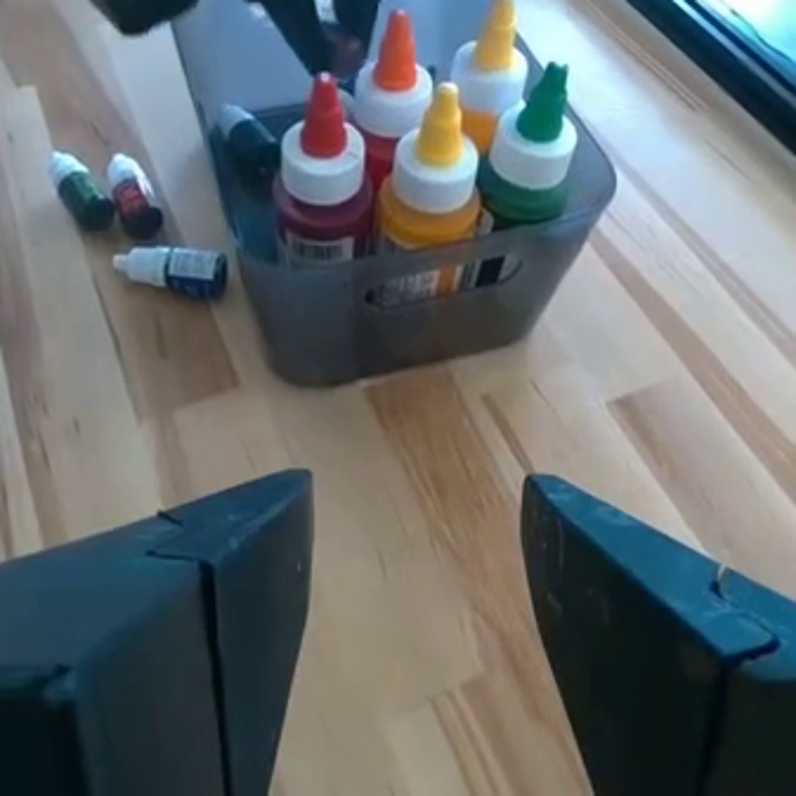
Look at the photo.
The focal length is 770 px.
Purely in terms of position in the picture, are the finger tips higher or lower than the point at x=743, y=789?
The finger tips are higher in the picture.
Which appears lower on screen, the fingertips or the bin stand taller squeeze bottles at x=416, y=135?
The fingertips are lower in the camera image.
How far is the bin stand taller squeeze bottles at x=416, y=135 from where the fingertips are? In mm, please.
I'd put it at 153 mm.
